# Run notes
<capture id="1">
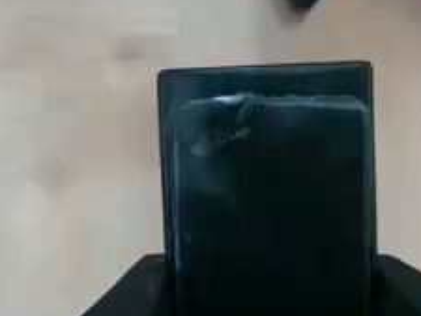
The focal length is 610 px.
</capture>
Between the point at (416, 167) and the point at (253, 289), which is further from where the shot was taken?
point at (416, 167)
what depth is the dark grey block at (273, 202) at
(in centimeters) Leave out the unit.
9.5
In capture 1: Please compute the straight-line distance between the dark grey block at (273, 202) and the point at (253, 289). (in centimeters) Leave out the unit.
1.4
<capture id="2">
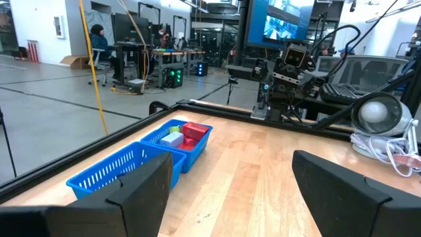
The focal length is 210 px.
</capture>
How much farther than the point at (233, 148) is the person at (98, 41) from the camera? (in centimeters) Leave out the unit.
345.4
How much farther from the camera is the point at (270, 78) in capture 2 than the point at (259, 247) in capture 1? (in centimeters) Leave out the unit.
47.5
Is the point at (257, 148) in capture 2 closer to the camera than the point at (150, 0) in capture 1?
no
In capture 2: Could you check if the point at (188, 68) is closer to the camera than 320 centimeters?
no
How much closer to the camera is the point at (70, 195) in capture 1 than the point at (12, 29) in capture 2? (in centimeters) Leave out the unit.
451.1
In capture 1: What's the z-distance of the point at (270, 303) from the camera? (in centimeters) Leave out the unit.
9.6
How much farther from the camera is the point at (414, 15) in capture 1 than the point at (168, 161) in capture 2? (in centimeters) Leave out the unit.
29.8
